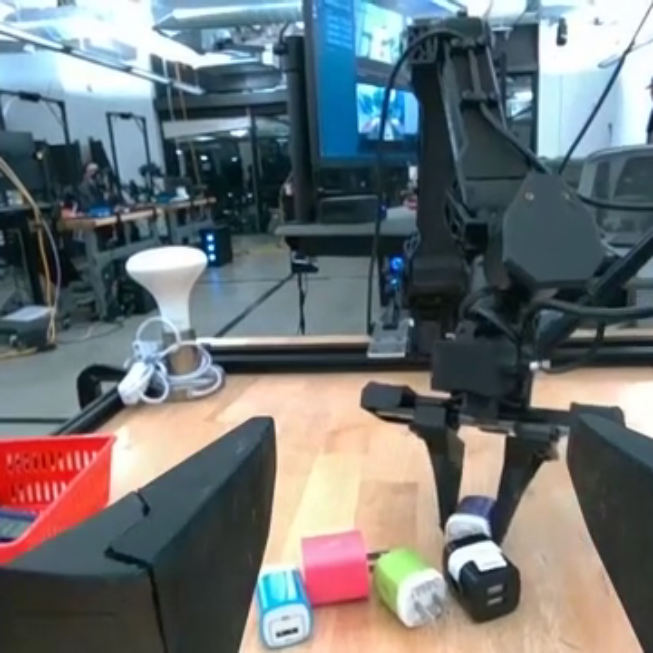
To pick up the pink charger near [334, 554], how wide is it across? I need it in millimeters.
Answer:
Maybe 39 millimeters.
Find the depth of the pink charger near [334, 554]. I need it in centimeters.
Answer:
The depth is 36.8 centimeters.
